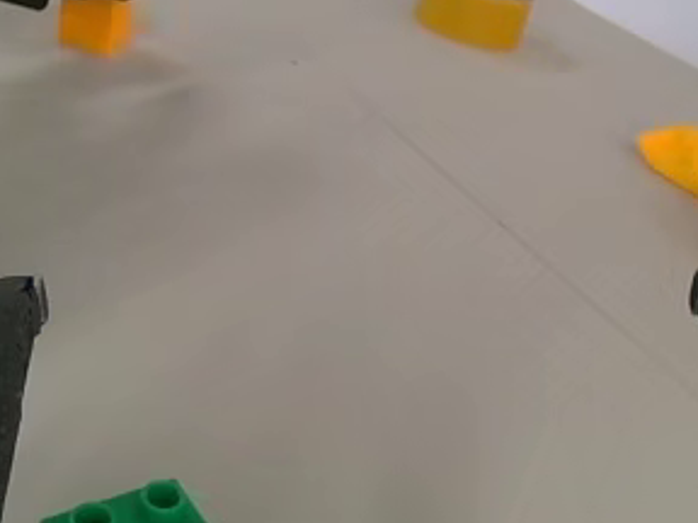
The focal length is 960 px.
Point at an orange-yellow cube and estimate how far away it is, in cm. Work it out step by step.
Location: (93, 23)
Edges: (59, 25), (129, 25)
Size in pixels = 129 - 59 = 70 px
True size ≈ 3.8 cm
Distance = focal length × true size / size in pixels = 960 × 3.8 / 70 = 52.1 cm
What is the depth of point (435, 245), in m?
0.42
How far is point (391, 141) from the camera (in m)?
0.51
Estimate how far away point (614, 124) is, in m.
0.63
